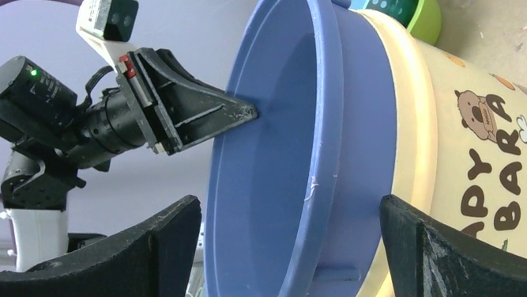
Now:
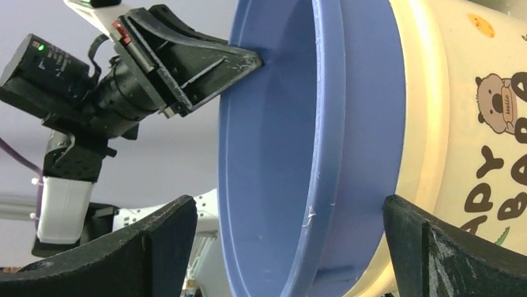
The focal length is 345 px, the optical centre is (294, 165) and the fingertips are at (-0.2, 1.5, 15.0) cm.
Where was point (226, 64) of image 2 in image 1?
[223, 111]
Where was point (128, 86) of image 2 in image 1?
[119, 118]
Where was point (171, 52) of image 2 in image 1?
[172, 92]
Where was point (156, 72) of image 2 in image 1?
[153, 108]
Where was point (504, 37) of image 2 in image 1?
[474, 69]
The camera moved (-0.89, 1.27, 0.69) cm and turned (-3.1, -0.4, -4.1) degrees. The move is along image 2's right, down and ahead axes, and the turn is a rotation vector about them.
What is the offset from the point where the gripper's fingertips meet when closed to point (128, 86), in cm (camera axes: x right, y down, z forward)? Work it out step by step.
In image 1: (119, 118)
Lens distortion: small
Corrected for the turn = (119, 118) rotated by (3.1, 0.4, 4.1) degrees = (125, 87)
Shift in x = 125 − 128 = -3 px, too small to triangulate
Estimated depth ≈ 32.4 cm
Right of the camera = (x − centre x) × depth ÷ focal length = (128 − 294) × 32.4 ÷ 345 = -15.6 cm
Down from the camera = (y − centre y) × depth ÷ focal length = (86 − 165) × 32.4 ÷ 345 = -7.4 cm
From the fingertips = (right, down, depth) − fingertips = (-15.6, -7.4, 32.4) − (-0.2, 1.5, 15.0) = (-15.4, -8.9, 17.4) cm
Is that point where the fingertips would close? no
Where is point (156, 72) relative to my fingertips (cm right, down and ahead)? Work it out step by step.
In image 1: (153, 108)
Lens distortion: small
Corrected for the turn = (153, 108) rotated by (3.1, 0.4, 4.1) degrees = (159, 79)
Shift in y = 79 − 72 = 7 px, too small to triangulate
Estimated depth ≈ 31.1 cm
Right of the camera = (x − centre x) × depth ÷ focal length = (156 − 294) × 31.1 ÷ 345 = -12.4 cm
Down from the camera = (y − centre y) × depth ÷ focal length = (72 − 165) × 31.1 ÷ 345 = -8.4 cm
From the fingertips = (right, down, depth) − fingertips = (-12.4, -8.4, 31.1) − (-0.2, 1.5, 15.0) = (-12.2, -9.9, 16.1) cm
Is that point where the fingertips would close? no
